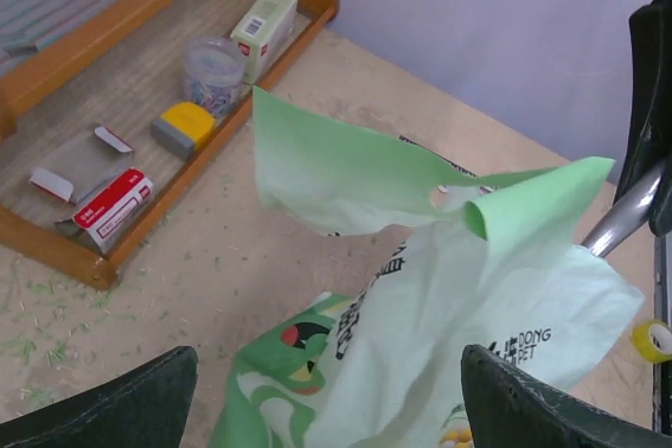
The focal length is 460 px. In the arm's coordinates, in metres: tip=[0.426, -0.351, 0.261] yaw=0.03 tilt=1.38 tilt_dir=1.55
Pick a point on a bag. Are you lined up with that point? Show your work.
Bag: at (441, 346)
Going straight down, the gripper lands at: (280, 435)
Error right in the image ≈ 0.055 m
Error up in the image ≈ 0.020 m
Image right, in the arm's axes = (cos(yaw), sin(yaw)) = (cos(0.03), sin(0.03)) = (1.000, 0.030)
Image up, in the arm's axes = (-sin(yaw), cos(yaw)) = (-0.030, 1.000)
Move = error right × image right + error up × image up = 0.055 × (1.000, 0.030) + 0.020 × (-0.030, 1.000) = (0.054, 0.022) m
Goal = tip + move = (0.426, -0.351) + (0.054, 0.022) = (0.480, -0.329) m
Length of the move = √(0.054² + 0.022²) = 0.058 m
Lined up (within 0.02 m)? 0.058 ≥ 0.02, so no
